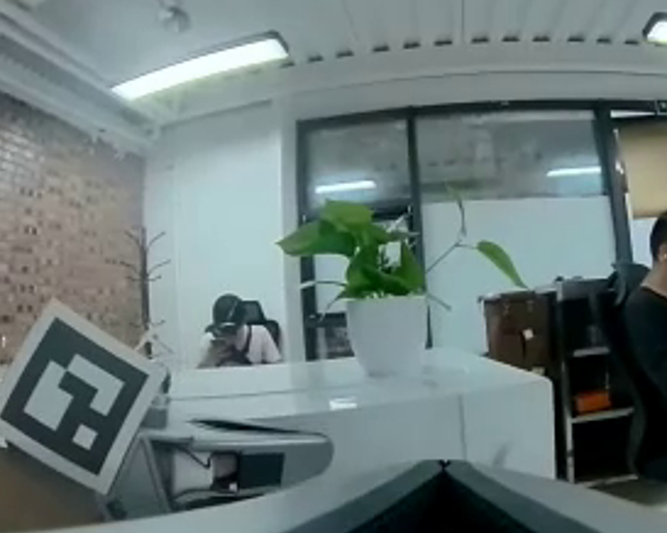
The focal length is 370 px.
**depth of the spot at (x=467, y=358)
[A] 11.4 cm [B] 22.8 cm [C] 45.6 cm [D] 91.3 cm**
[C]

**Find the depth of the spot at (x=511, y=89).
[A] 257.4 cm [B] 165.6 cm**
[A]

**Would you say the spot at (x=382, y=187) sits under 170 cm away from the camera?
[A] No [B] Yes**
[A]

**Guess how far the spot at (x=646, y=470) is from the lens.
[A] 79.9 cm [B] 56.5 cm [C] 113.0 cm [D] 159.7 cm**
[A]

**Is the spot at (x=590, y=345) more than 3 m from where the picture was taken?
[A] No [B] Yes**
[A]

